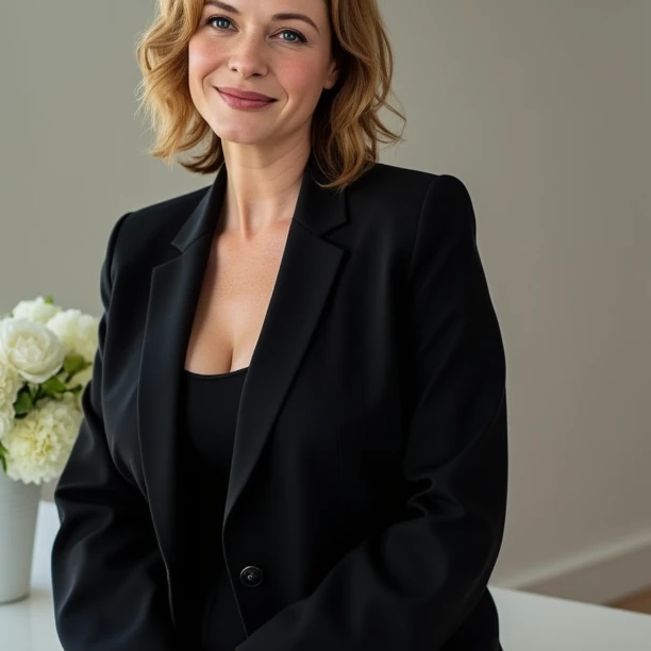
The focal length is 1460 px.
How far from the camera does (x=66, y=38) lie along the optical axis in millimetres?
3443

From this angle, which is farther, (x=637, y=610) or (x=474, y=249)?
(x=637, y=610)

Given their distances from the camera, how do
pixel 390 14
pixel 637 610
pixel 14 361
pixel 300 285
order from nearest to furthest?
pixel 300 285
pixel 14 361
pixel 390 14
pixel 637 610

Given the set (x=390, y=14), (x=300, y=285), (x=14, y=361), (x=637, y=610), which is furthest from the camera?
(x=637, y=610)

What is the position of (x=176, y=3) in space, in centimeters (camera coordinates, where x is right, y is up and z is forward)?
(-18, 38, 175)

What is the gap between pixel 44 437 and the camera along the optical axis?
2130 millimetres

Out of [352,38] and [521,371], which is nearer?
[352,38]

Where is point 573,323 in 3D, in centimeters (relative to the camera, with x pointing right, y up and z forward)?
(88, 0, 521)

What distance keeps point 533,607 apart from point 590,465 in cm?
312

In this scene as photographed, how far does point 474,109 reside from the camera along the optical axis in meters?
4.75

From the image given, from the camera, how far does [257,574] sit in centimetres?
162

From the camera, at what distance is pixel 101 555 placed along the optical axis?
1776 millimetres

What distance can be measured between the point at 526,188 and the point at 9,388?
3.12m

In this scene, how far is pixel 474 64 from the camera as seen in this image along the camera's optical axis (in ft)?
15.5

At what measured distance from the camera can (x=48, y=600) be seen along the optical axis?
2.27 m

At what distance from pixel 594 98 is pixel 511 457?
134 centimetres

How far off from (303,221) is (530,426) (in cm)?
342

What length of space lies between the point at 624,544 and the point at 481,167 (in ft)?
5.44

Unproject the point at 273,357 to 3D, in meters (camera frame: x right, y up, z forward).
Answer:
(-0.06, -0.04, 1.61)

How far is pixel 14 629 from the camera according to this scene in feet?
6.96

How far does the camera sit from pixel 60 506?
185 centimetres

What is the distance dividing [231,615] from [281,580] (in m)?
0.09

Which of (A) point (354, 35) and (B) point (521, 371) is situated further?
(B) point (521, 371)
